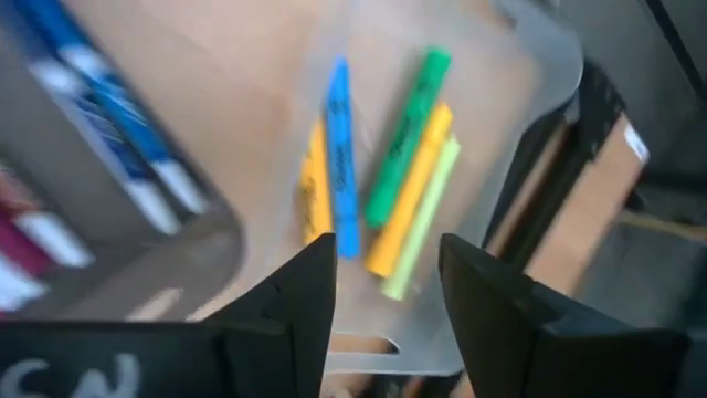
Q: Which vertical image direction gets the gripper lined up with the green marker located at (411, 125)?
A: Up
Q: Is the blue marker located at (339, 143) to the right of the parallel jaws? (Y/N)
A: N
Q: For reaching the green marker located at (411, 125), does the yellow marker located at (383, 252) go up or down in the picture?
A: Up
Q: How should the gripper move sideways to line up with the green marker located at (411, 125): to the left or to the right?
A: Right
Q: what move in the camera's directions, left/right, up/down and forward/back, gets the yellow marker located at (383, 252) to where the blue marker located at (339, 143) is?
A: 2.8 cm to the left, then 6.7 cm up, then 3.1 cm back
